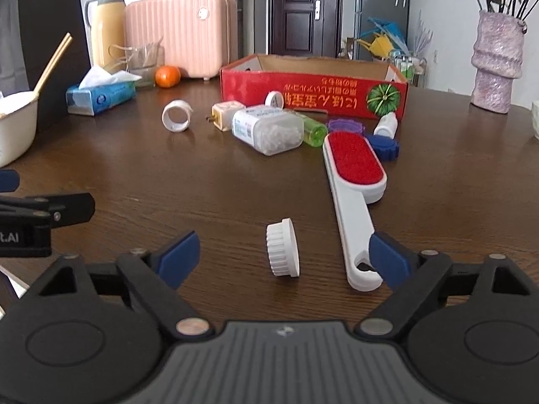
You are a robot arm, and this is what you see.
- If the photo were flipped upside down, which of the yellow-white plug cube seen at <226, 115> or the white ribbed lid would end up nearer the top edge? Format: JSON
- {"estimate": "the white ribbed lid"}
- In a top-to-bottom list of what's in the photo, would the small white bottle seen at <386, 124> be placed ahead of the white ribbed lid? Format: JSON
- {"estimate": "yes"}
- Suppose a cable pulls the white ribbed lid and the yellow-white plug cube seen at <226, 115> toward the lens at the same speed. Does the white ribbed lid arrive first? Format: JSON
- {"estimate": "yes"}
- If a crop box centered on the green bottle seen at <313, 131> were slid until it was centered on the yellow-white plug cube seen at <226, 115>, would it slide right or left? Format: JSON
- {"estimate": "left"}
